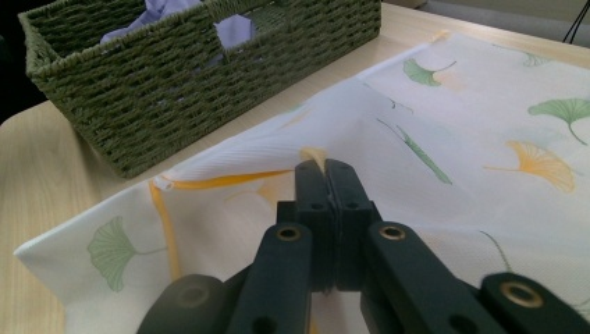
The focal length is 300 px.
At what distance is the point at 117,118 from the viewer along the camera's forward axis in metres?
0.272

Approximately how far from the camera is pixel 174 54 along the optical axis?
10.79 inches

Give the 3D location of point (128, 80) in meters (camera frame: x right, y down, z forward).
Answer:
(-0.144, -0.075, 0.262)

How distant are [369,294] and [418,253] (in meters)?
0.017

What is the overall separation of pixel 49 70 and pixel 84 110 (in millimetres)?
39

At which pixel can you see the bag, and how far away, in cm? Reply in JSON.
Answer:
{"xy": [487, 139], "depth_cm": 25.7}

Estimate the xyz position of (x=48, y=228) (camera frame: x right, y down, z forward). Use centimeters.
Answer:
(-23.1, 5.9, 28.2)

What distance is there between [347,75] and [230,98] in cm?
14.3

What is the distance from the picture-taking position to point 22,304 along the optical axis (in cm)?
23.1

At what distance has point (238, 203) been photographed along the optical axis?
7.15 inches

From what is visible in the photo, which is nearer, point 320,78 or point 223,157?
point 223,157

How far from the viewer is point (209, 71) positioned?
0.986 feet

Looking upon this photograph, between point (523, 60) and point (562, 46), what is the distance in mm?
47

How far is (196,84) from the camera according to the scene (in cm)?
29.9

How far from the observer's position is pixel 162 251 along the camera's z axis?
0.183m

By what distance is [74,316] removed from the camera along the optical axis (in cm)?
18.3

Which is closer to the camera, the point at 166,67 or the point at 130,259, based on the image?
the point at 130,259

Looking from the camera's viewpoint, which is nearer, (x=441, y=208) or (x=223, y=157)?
(x=223, y=157)
